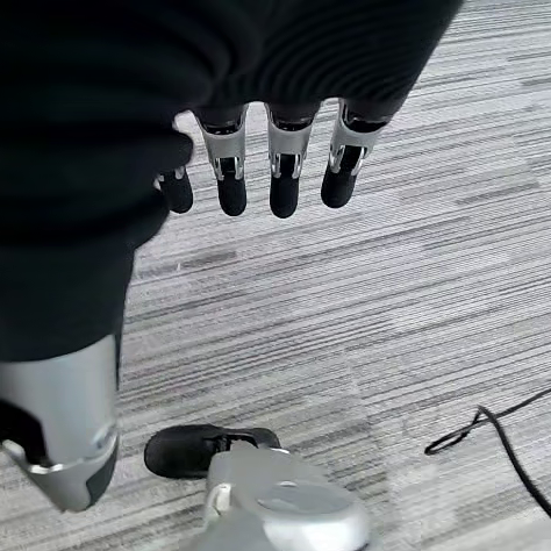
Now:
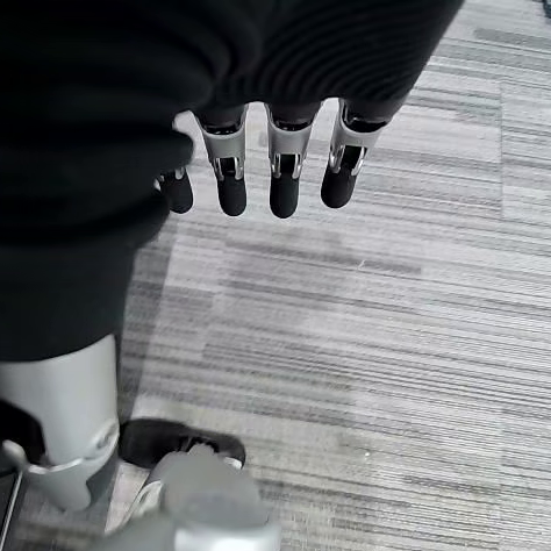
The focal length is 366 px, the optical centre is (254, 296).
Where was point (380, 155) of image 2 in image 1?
hidden
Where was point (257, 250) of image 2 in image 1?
hidden
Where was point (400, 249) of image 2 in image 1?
[211, 240]
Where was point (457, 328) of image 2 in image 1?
[286, 292]
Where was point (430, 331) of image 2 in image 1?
[264, 305]
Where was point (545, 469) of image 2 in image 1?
[402, 385]
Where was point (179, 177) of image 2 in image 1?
on the gripper
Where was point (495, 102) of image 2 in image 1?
hidden
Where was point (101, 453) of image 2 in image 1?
on the gripper
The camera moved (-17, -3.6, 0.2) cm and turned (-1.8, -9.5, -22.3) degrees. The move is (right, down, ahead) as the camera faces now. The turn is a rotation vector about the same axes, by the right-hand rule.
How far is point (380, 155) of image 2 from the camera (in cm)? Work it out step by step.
Same point in image 1: hidden, so can't triangulate
Depth ≈ 65.5 cm
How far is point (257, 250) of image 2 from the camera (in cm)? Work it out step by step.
Same point in image 1: hidden, so can't triangulate
Depth ≈ 62.3 cm
